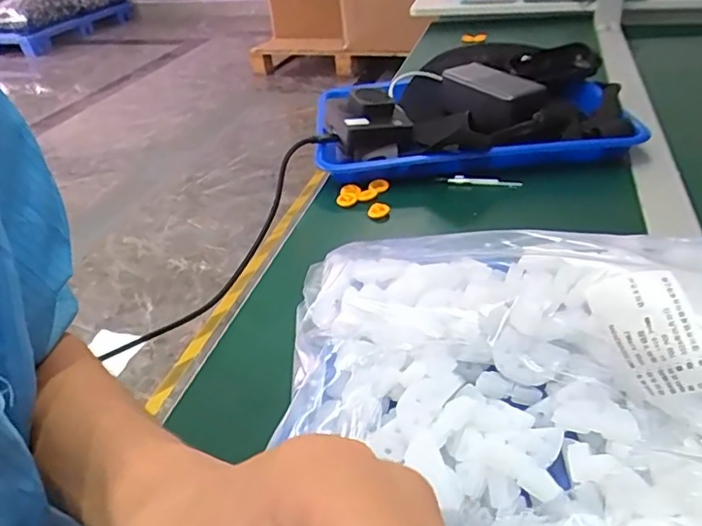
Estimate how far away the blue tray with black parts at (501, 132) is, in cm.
66.2
